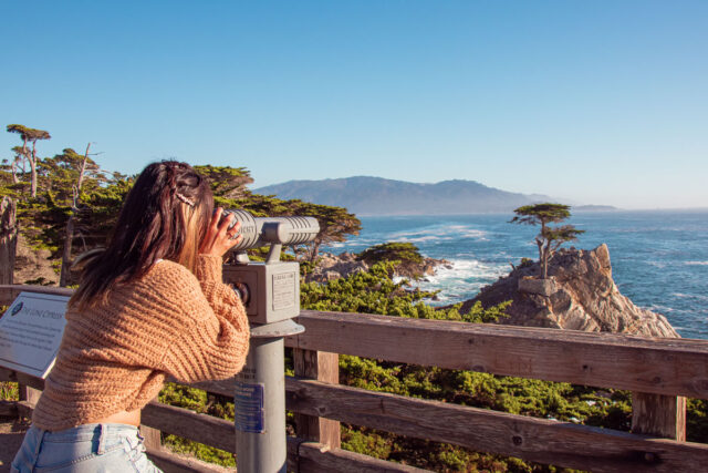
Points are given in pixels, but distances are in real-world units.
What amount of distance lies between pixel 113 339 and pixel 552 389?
3.89 metres

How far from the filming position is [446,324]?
2.15 m

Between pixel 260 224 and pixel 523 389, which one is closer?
pixel 260 224

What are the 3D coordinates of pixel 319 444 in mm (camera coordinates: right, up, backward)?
(-154, -918, -2312)

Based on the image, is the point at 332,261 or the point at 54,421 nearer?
the point at 54,421

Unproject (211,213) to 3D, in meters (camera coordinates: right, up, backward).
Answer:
(-0.44, 0.07, -1.61)

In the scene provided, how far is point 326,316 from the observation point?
2.34 m

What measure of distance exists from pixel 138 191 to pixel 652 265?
73386 mm

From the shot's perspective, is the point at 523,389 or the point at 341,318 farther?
the point at 523,389

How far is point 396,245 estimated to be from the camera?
33.0 metres

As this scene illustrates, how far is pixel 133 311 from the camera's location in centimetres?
139

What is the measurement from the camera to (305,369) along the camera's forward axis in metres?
2.41

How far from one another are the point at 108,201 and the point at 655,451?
19606mm

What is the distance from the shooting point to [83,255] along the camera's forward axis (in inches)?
64.2

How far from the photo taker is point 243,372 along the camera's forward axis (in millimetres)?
1880

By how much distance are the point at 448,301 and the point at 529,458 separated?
114 feet

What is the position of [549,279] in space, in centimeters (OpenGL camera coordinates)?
(1063, -235, -2850)

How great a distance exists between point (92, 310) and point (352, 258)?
149 ft

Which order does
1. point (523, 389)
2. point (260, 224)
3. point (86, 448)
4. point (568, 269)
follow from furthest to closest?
point (568, 269) > point (523, 389) > point (260, 224) > point (86, 448)

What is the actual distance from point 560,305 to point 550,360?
28157mm

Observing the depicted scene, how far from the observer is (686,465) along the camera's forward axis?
165 centimetres

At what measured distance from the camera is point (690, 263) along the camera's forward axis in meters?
66.9

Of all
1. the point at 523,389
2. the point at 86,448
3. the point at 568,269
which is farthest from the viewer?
the point at 568,269
